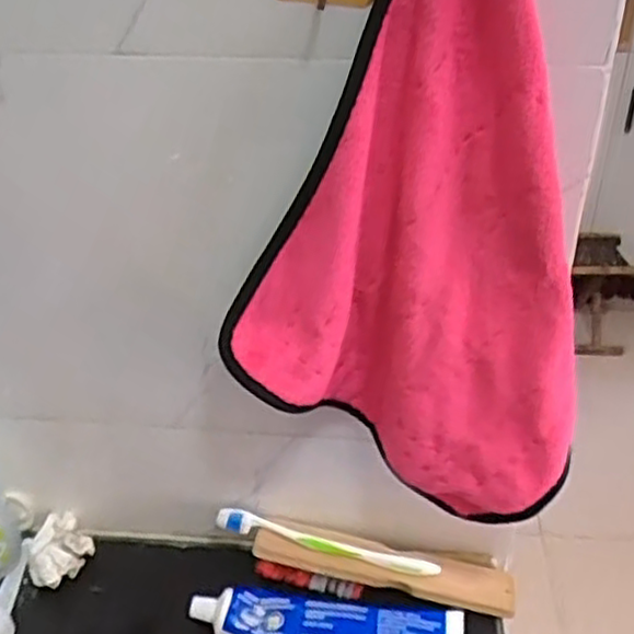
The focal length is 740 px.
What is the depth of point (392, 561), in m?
0.59
